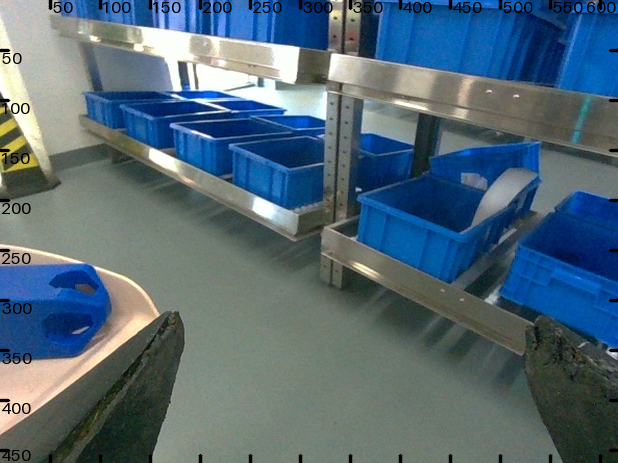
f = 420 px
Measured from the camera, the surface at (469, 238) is one hundred fourteen centimetres away.
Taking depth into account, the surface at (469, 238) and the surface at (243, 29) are one hundred centimetres apart.
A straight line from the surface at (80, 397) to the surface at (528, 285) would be one hundred nineteen centimetres long.
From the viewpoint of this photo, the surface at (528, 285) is one hundred eight centimetres away.
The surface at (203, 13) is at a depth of one hundred fifty-five centimetres.
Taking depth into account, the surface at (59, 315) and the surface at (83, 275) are three centimetres apart.
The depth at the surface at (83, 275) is twenty-eight centimetres.
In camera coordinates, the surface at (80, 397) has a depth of seven centimetres.
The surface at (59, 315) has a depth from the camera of twenty-six centimetres.
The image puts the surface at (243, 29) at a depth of one hundred forty centimetres.
